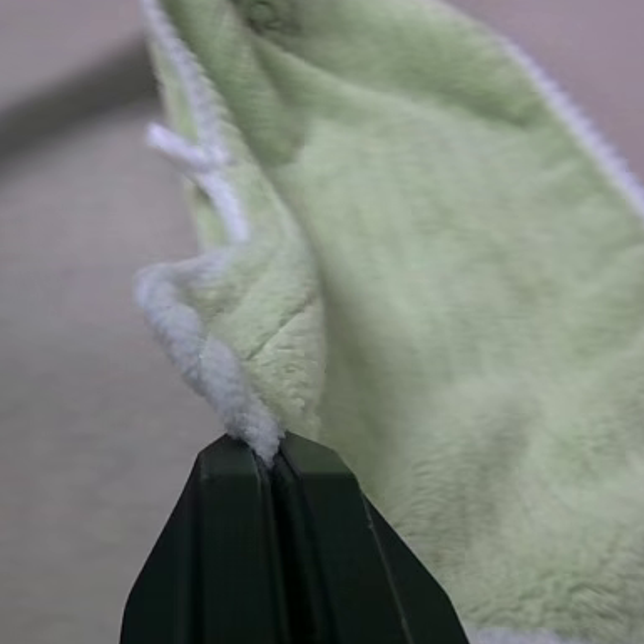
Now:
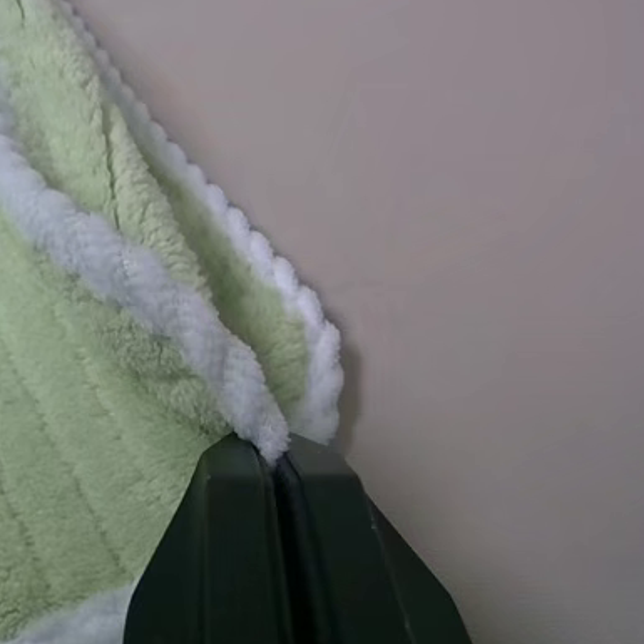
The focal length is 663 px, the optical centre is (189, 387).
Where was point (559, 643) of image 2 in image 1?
out of view
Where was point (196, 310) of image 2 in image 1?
moved
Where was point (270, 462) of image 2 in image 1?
on the gripper
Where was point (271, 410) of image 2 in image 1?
moved
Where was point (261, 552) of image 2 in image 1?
on the gripper
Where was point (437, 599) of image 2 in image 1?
on the gripper
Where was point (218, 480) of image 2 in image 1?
on the gripper
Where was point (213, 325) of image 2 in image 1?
moved
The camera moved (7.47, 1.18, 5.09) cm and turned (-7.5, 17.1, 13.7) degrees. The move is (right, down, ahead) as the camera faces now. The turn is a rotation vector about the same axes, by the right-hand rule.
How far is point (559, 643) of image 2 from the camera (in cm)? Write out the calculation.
Same point in image 1: out of view, so can't triangulate
Estimated depth: about 9.9 cm
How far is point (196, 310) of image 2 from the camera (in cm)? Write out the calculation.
Same point in image 1: it moved, so can't triangulate
Estimated depth: about 9.4 cm
